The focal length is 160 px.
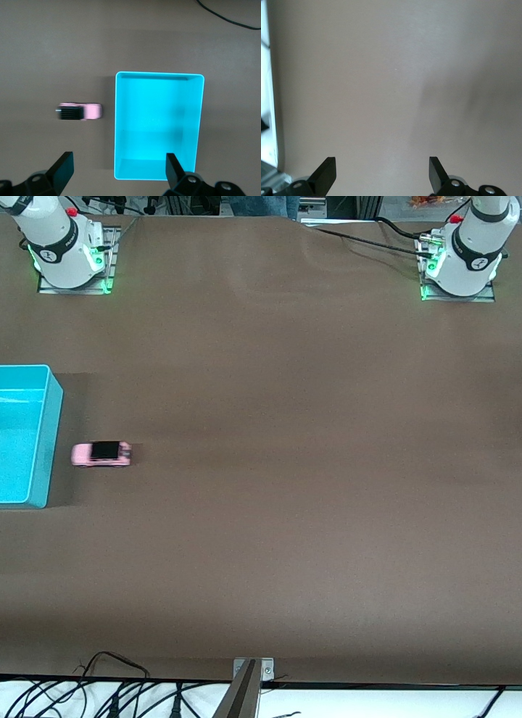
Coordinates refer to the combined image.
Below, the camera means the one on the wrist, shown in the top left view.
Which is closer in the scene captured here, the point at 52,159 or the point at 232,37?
the point at 232,37

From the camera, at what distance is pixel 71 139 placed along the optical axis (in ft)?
1.824

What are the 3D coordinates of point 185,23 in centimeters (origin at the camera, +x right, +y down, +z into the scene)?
(17.3, -24.3, 50.4)

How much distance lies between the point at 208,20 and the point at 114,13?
0.305 metres

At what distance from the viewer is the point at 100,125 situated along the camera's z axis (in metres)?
0.549

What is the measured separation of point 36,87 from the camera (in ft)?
1.739

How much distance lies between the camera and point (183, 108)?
54.0 cm

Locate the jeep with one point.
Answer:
(80, 111)

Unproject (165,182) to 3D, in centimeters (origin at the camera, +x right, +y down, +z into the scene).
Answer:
(12.4, 30.7, 57.9)

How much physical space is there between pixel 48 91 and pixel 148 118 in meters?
0.354

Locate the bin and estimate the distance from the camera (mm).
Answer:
(192, 122), 475 mm

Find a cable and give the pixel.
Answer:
(238, 24)

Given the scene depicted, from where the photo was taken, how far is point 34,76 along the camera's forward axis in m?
0.525

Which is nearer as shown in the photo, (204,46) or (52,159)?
(204,46)

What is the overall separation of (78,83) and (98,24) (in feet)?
0.661

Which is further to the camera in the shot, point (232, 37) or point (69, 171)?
point (232, 37)

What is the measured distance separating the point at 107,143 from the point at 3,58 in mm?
446

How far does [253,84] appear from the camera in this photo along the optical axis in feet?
1.748

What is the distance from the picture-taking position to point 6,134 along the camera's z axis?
55.2 centimetres

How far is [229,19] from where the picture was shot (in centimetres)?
50.3
